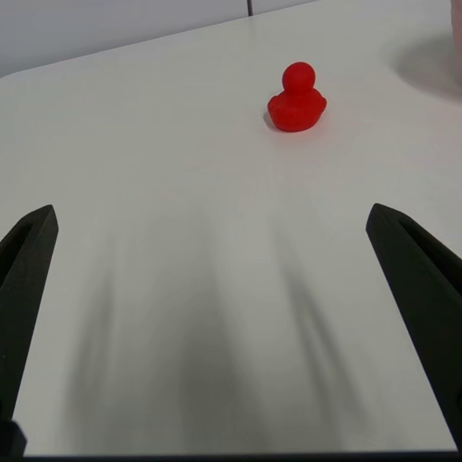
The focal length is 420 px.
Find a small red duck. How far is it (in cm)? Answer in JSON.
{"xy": [298, 104], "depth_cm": 31.5}
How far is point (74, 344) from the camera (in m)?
0.220
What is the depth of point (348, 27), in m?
0.463
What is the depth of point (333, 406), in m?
0.170
